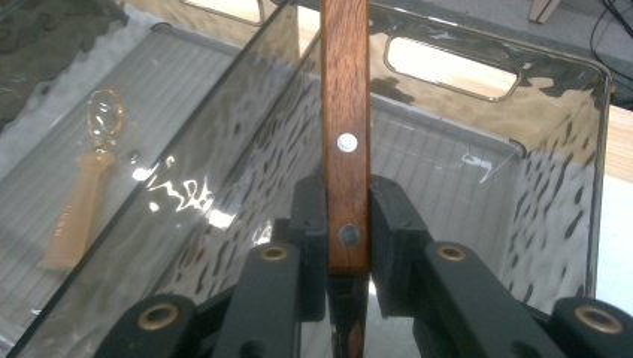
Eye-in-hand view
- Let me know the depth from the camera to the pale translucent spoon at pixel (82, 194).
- Around 21.3 cm.
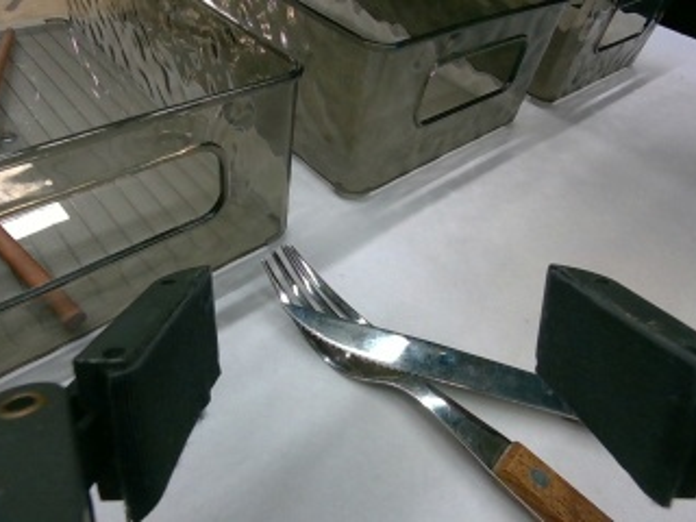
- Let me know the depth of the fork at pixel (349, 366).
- Around 16.5 cm.
